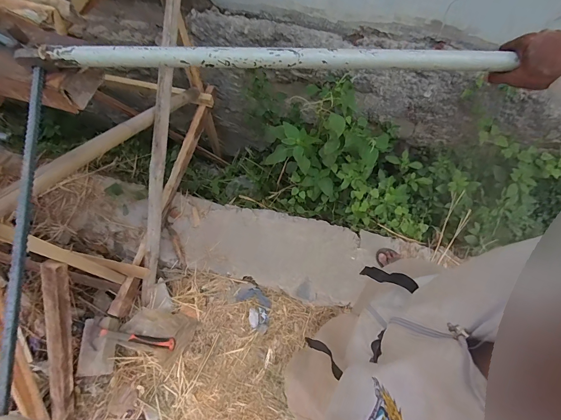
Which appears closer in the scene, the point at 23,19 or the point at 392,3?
the point at 23,19

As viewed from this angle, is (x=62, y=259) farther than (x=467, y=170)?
No

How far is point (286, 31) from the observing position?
144.5 centimetres

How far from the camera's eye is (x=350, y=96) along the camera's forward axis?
1.60 meters

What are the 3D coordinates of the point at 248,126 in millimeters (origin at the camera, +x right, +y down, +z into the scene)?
(-213, -554, 2056)

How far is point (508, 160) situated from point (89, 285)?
6.878ft

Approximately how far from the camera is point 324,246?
1466 mm

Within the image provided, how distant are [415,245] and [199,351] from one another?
1.09 meters

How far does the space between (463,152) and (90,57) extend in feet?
5.81

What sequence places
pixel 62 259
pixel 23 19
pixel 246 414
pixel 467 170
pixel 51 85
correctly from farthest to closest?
pixel 467 170, pixel 246 414, pixel 62 259, pixel 23 19, pixel 51 85

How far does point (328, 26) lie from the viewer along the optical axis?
1.41 meters

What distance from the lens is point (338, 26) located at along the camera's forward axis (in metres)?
1.41

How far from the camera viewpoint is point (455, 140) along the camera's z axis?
1670 mm

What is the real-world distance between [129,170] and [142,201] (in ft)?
3.45

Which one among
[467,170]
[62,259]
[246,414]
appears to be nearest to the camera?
[62,259]

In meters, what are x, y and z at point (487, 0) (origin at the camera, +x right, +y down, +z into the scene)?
(0.772, -0.786, 1.165)

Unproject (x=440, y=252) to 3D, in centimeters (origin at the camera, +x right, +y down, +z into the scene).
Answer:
(74.2, 19.6, 144.6)

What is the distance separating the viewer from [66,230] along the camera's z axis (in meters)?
1.46

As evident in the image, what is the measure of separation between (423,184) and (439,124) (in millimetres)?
317

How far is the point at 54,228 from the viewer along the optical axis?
1.46 meters

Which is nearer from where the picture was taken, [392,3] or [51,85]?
[51,85]

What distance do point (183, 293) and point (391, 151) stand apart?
4.492 feet

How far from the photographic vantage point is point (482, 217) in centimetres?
151.2
